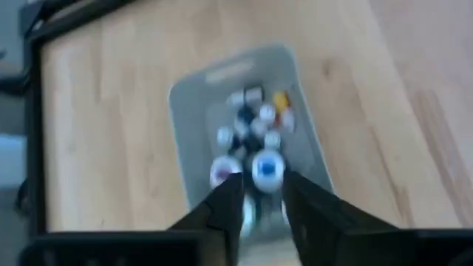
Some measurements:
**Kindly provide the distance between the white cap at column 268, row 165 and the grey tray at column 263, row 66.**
A string stretched from the white cap at column 268, row 165 to the grey tray at column 263, row 66 would measure 11.7 centimetres.

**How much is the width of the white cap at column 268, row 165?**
For the white cap at column 268, row 165, the width is 2.5 centimetres.

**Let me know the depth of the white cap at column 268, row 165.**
The white cap at column 268, row 165 appears at a camera distance of 19.3 centimetres.

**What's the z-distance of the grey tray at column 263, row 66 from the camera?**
The grey tray at column 263, row 66 lies at roughly 25.7 centimetres from the camera.

